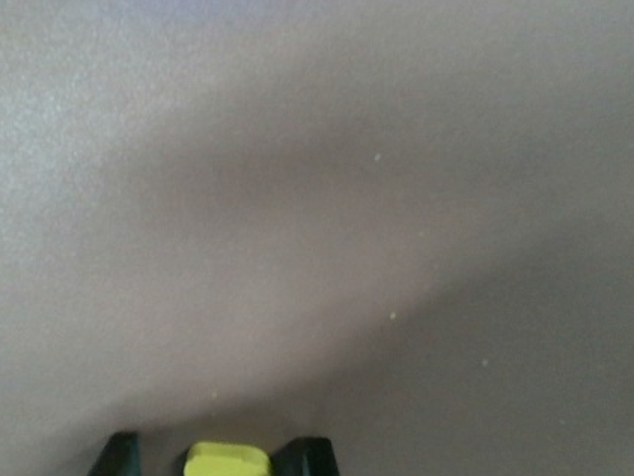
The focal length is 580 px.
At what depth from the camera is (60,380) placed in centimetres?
14.5

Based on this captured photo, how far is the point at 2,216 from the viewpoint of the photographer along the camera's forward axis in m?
0.14

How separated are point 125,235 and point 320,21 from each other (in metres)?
0.07

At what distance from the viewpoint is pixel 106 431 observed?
14.8 centimetres

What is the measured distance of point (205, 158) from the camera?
0.14 metres

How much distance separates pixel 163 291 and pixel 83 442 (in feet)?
0.15

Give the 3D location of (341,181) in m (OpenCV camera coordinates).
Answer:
(0.006, -0.014, 0.145)

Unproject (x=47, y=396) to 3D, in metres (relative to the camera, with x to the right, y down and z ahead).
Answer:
(-0.071, 0.042, 0.145)

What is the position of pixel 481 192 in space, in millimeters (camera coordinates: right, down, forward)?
(40, -11, 150)

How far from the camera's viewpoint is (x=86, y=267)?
14.1 centimetres

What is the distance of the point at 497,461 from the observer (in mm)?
162

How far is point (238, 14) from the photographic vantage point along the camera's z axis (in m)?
0.14

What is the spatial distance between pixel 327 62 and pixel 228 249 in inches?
2.01

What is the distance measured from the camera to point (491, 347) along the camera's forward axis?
156 millimetres

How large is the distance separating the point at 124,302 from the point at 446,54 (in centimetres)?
10.0

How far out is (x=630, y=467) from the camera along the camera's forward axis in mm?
166

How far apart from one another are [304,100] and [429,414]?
88 mm

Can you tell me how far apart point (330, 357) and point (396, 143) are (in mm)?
57
